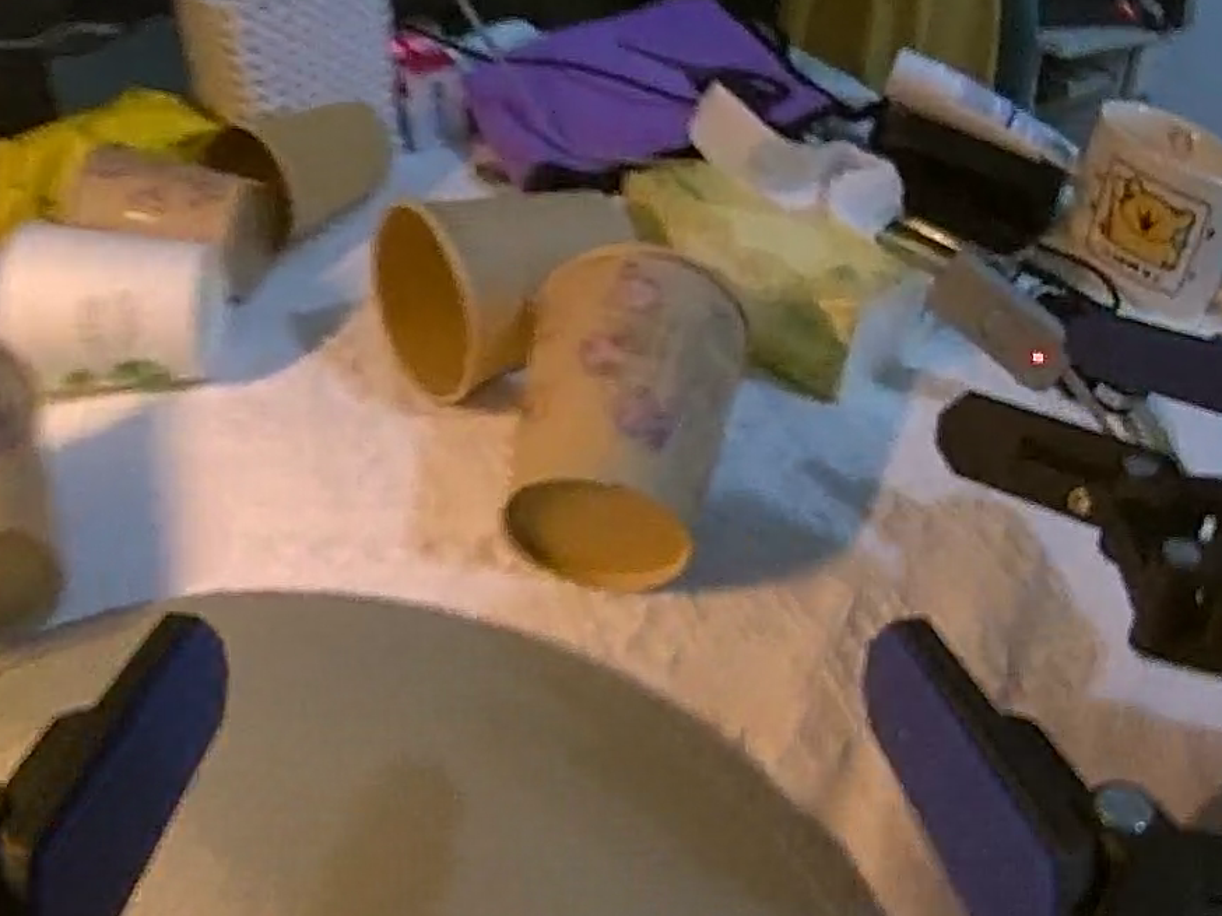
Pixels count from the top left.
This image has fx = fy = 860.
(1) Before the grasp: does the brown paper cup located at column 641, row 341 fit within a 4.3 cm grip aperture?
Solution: no
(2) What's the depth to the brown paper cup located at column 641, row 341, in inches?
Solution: 9.3 in from the camera.
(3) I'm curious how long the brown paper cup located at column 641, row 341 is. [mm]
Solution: Roughly 103 mm at its longest.
